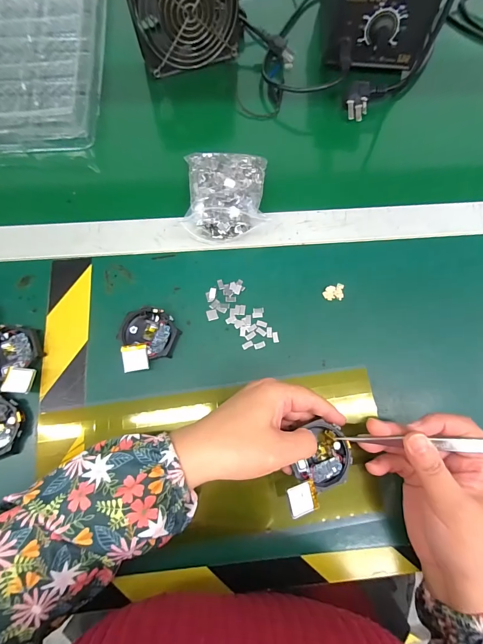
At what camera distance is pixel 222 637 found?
170 millimetres

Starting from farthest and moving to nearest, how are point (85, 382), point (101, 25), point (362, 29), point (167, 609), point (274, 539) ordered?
1. point (101, 25)
2. point (362, 29)
3. point (85, 382)
4. point (274, 539)
5. point (167, 609)

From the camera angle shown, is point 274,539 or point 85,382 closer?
point 274,539

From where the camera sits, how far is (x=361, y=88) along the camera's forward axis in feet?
1.30

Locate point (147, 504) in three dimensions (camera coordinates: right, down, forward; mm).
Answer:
(-59, 114, 201)

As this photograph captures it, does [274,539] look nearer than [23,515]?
No

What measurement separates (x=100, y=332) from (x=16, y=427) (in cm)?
10.4

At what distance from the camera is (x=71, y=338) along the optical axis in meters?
0.31

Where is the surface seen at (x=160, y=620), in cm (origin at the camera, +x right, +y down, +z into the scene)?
(-4.4, 16.1, 17.4)

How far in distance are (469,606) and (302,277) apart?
0.28m

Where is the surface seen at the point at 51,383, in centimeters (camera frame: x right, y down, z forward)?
(-17.4, 5.6, 29.5)

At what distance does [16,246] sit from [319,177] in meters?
0.51

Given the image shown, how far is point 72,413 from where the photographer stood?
0.953 ft

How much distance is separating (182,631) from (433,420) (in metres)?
0.20

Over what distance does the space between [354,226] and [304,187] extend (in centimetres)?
31.2

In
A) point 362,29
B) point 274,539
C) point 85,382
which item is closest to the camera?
point 274,539

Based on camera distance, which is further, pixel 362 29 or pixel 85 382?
pixel 362 29

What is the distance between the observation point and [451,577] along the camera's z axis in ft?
0.72

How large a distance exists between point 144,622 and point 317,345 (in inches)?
9.28

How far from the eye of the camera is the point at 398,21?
38.3 cm

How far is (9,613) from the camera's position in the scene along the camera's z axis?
0.615 feet

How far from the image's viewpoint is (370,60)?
1.387 feet

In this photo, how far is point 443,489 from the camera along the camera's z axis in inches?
8.58
